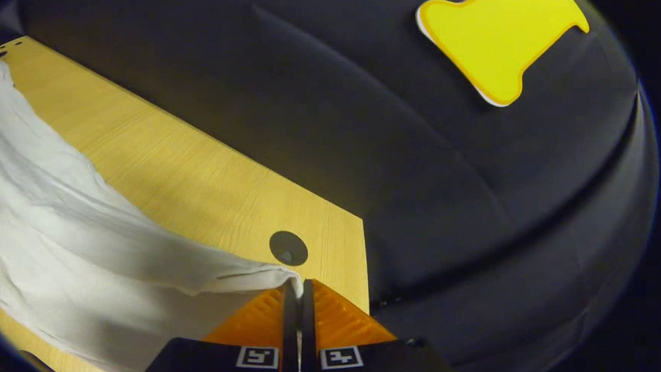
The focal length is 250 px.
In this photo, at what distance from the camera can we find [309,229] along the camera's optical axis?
345 mm

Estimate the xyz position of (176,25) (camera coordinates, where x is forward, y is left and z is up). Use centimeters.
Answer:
(17.1, 16.2, 20.3)

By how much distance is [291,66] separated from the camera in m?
0.222

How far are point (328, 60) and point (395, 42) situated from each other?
0.070 metres

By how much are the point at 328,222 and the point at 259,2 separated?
0.348m

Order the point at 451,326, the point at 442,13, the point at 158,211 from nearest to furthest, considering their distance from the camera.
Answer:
1. the point at 442,13
2. the point at 158,211
3. the point at 451,326

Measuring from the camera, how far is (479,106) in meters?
0.228

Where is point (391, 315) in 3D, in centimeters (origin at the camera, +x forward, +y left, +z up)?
(48.5, -15.5, -34.2)

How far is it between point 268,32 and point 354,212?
344 mm

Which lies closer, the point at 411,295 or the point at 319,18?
the point at 319,18

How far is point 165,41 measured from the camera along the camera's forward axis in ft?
0.617

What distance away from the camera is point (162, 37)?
18.2 centimetres

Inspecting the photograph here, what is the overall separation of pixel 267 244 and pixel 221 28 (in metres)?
0.287

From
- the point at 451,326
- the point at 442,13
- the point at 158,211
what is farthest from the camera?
the point at 451,326

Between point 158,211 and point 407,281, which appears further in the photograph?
point 407,281

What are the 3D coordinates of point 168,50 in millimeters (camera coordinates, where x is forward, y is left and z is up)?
(200, 188, 186)

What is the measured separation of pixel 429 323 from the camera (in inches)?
16.69

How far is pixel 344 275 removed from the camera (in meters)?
0.333

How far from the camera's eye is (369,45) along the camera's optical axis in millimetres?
195

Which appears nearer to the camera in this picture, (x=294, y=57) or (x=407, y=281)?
(x=294, y=57)

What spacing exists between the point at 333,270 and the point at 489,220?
0.285 meters

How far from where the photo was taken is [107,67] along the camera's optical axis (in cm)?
20.8

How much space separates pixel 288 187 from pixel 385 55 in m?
0.258
